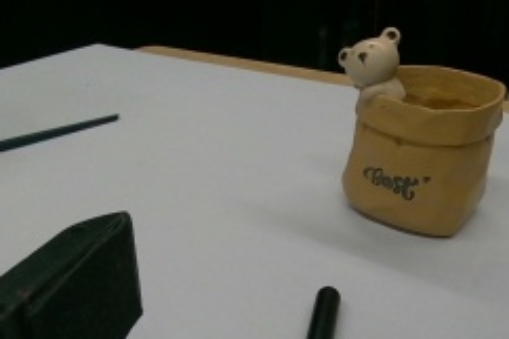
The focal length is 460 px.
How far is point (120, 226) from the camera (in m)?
0.08
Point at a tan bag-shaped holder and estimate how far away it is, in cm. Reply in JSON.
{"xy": [413, 180], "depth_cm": 24.0}
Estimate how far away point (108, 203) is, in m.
0.30
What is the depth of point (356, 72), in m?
0.23
